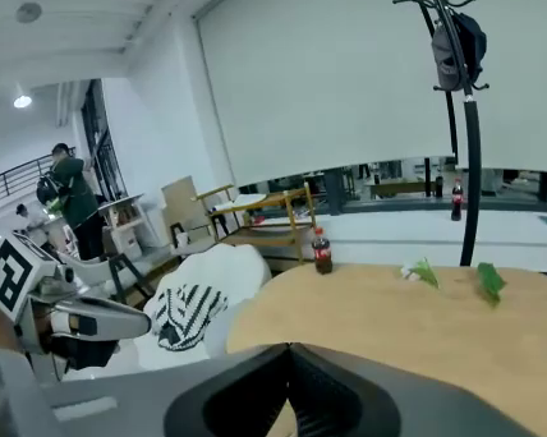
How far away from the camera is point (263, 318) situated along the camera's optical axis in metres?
0.477

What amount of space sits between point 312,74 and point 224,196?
44.84 inches

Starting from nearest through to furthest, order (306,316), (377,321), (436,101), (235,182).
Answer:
(377,321), (306,316), (436,101), (235,182)

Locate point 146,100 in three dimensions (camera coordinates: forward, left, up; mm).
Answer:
(1861, 1420, 1359)

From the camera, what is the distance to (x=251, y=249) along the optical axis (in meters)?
1.075

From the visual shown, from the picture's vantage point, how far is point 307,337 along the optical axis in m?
0.377

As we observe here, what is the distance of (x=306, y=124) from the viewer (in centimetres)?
129.5

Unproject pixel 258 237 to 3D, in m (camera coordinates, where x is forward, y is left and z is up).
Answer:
(1.262, 0.097, -0.119)

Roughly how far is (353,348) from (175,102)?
216.2cm

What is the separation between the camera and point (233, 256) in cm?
110.7

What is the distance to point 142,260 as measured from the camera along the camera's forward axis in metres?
2.103

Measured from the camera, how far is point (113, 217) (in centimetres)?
194.2

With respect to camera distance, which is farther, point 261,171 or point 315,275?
point 261,171

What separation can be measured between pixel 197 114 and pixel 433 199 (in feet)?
6.425

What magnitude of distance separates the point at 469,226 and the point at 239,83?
5.782 feet

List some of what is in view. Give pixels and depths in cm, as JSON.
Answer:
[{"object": "table", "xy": [449, 327], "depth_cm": 27.0}]

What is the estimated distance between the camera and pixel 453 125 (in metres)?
0.798

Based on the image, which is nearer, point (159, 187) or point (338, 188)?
point (338, 188)
